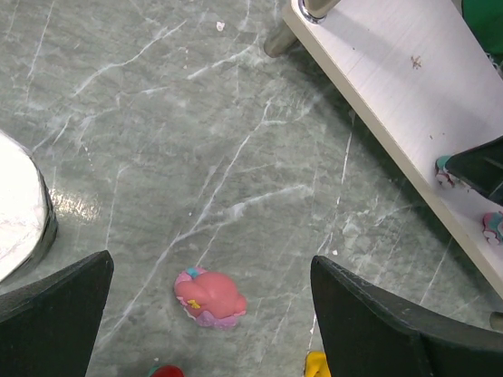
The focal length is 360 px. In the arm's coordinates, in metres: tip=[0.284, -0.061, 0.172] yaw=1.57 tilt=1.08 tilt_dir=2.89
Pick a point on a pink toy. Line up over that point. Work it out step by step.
Pink toy: at (209, 296)
Going straight down, the gripper lands at: (134, 265)
Offset right in the image ~ 0.044 m
Offset up in the image ~ -0.022 m
Image right, in the arm's axes = (cos(yaw), sin(yaw)) = (cos(1.57), sin(1.57)) = (0.001, 1.000)
Image up, in the arm's axes = (-sin(yaw), cos(yaw)) = (-1.000, 0.001)
Move = offset right * image right + offset up * image up = 0.044 * (0.001, 1.000) + (-0.022) * (-1.000, 0.001) = (0.022, 0.044) m
Goal = tip + move = (0.284, -0.061) + (0.022, 0.044) = (0.306, -0.017) m
Length of the move = sqrt(0.022**2 + 0.044**2) = 0.049 m
Lined up before moving (within 0.02 m)? 0.049 >= 0.02, so no
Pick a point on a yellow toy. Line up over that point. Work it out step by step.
Yellow toy: at (316, 362)
Going straight down, the gripper lands at: (134, 265)
Offset right in the image ~ 0.175 m
Offset up in the image ~ -0.089 m
Image right, in the arm's axes = (cos(yaw), sin(yaw)) = (cos(1.57), sin(1.57)) = (0.001, 1.000)
Image up, in the arm's axes = (-sin(yaw), cos(yaw)) = (-1.000, 0.001)
Move = offset right * image right + offset up * image up = 0.175 * (0.001, 1.000) + (-0.089) * (-1.000, 0.001) = (0.089, 0.175) m
Goal = tip + move = (0.284, -0.061) + (0.089, 0.175) = (0.373, 0.114) m
Length of the move = sqrt(0.089**2 + 0.175**2) = 0.196 m
Lined up before moving (within 0.02 m)? 0.196 >= 0.02, so no
